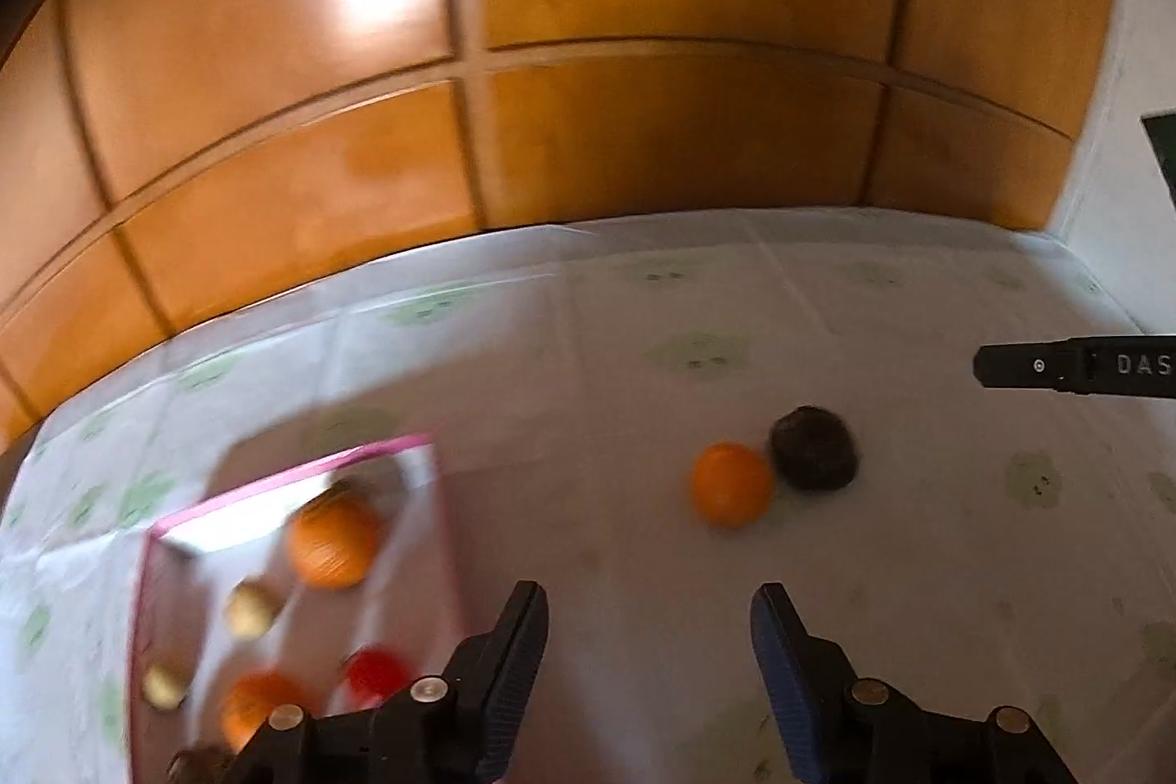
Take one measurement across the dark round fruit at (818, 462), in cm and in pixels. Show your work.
Real size ≈ 4.4 cm
Endpoints: (792, 410), (833, 492)
Apparent size = sqrt((833 - 792)^2 + (492 - 410)^2) = 92 px
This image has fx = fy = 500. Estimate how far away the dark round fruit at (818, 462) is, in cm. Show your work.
Depth = focal length * real size / apparent size = 500 * 4.4 / 92 = 23.9 cm
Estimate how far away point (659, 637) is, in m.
0.191
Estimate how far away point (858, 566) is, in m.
0.213
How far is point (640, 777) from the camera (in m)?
0.156
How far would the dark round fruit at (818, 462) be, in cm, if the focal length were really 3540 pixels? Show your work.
Depth = focal length * real size / apparent size = 3540 * 4.4 / 92 = 169.3 cm
